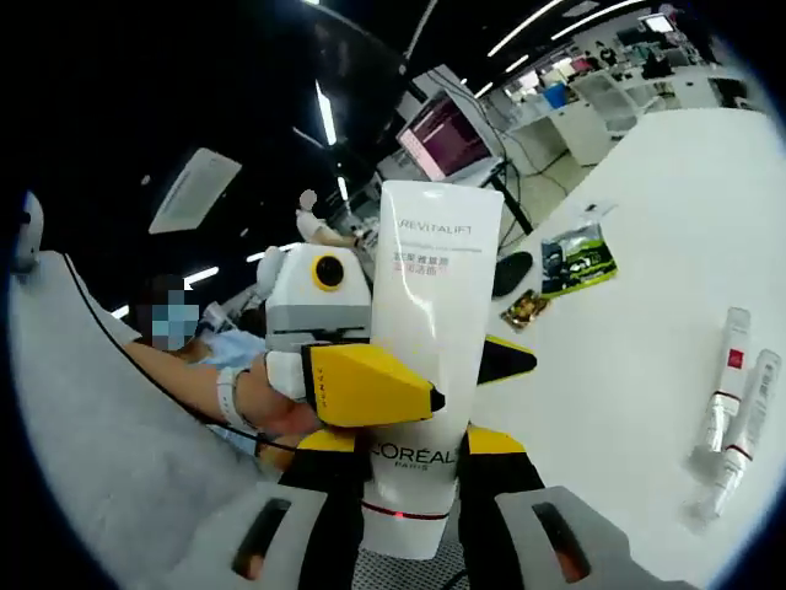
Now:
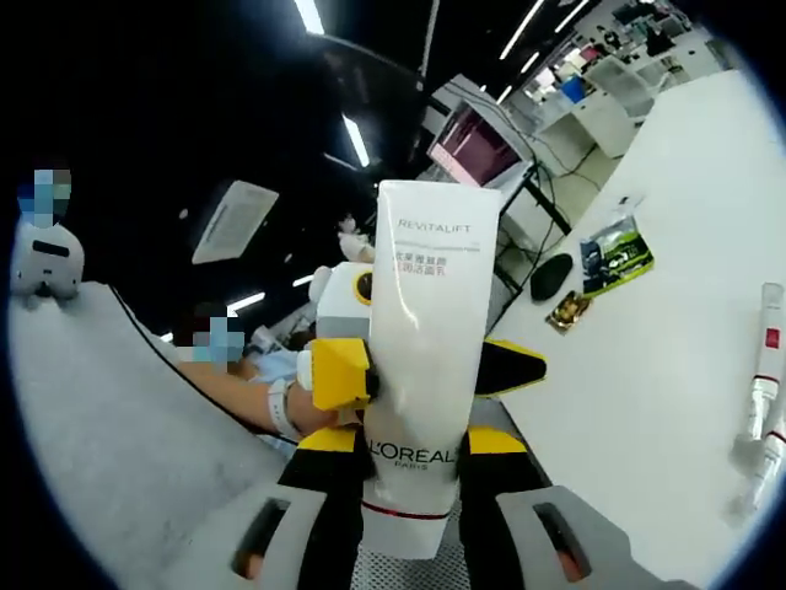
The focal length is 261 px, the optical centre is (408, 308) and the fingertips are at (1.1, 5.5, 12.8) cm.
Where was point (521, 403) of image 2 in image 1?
[481, 400]
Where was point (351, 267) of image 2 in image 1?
[309, 249]
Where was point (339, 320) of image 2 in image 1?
[300, 308]
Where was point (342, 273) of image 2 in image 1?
[299, 256]
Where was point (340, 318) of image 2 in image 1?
[302, 307]
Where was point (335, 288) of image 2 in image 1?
[294, 272]
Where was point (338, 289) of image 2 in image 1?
[296, 273]
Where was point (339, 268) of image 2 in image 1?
[296, 250]
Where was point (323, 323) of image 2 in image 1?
[283, 311]
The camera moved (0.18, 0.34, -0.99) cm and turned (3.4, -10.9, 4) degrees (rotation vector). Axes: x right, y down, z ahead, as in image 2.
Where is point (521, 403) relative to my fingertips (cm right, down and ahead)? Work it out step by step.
Match in image 1: (481, 400)
Lens distortion: too large to triangulate
Depth by eye ~ 26.9 cm
Right of the camera ~ 13.1 cm
Down from the camera ~ 11.1 cm
From the fingertips = (right, down, depth) - fingertips = (13.1, 11.1, 26.9) - (1.1, 5.5, 12.8) = (12.0, 5.6, 14.1) cm
If I closed now, would that point be between the fingertips? no
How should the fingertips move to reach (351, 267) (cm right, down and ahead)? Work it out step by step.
Match in image 1: (309, 249)
Lens distortion: small
With the camera's turn undone = (309, 249) rotated by (-3.4, 10.9, -4) degrees = (360, 273)
Disparity in x = 360 - 351 = 9 px, too small to triangulate
Depth by eye ~ 19.2 cm
Right of the camera = (x - centre x) * depth / focal length = (351 - 408) * 19.2 / 261 = -4.2 cm
Down from the camera = (y - centre y) * depth / focal length = (267 - 308) * 19.2 / 261 = -3.0 cm
From the fingertips = (right, down, depth) - fingertips = (-4.2, -3.0, 19.2) - (1.1, 5.5, 12.8) = (-5.3, -8.5, 6.4) cm
If I closed now, would that point be between the fingertips? no
